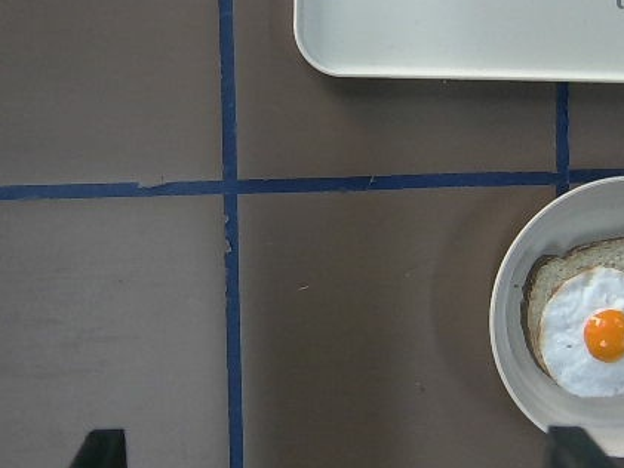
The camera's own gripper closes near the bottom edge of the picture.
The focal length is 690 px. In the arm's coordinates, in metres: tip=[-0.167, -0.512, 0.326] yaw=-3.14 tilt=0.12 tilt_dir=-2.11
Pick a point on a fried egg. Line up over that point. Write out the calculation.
Fried egg: pixel (603, 326)
Going straight down, the gripper lands at: (270, 276)
Gap right in the picture ≈ 0.226 m
Gap up in the picture ≈ -0.036 m
Picture right, in the arm's axes = (cos(yaw), sin(yaw)) = (cos(-3.14), sin(-3.14)) = (-1.000, -0.002)
Picture up, in the arm's axes = (-sin(yaw), cos(yaw)) = (0.002, -1.000)
Move = gap right × picture right + gap up × picture up = 0.226 × (-1.000, -0.002) + (-0.036) × (0.002, -1.000) = (-0.226, 0.036) m
New position = tip + move = (-0.167, -0.512) + (-0.226, 0.036) = (-0.393, -0.476) m
Length of the move = √((-0.226)² + 0.036²) = 0.229 m
Lined up already (within 0.02 m)? 0.229 ≥ 0.02, so no
